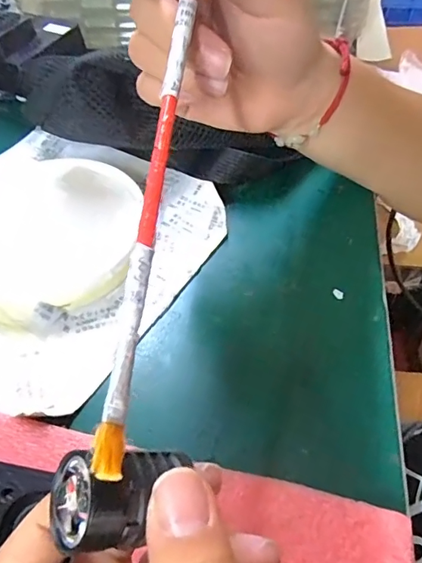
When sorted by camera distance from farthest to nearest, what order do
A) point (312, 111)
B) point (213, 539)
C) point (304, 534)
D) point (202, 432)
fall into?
1. point (312, 111)
2. point (202, 432)
3. point (304, 534)
4. point (213, 539)

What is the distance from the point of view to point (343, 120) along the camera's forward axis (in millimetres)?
257

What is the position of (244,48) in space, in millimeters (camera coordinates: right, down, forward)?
(15, -105, 204)

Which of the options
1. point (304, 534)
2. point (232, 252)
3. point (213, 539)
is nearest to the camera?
point (213, 539)

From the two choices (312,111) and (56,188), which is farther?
(56,188)

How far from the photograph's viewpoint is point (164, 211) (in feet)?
1.014

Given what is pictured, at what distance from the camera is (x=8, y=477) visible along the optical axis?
0.541ft

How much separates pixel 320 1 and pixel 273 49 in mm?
264

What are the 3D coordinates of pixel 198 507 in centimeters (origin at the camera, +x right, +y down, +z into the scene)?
(-0.3, 5.4, 10.9)

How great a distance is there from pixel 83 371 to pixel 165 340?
4.6cm

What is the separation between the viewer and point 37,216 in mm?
298

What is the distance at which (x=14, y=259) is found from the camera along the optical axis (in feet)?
0.922

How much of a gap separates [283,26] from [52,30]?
0.261 metres

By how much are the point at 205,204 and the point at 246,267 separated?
5.6cm

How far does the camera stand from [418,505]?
291 millimetres

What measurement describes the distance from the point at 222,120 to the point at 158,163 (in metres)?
0.115

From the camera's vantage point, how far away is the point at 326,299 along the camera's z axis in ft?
0.881

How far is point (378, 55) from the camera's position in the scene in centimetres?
47.8

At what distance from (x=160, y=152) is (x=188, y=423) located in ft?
0.449

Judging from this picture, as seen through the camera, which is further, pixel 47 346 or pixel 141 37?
pixel 47 346

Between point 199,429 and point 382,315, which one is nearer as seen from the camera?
point 199,429

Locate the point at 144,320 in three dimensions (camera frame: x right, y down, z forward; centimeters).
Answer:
(-3.8, 2.2, 25.8)

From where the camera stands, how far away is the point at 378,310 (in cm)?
26.3
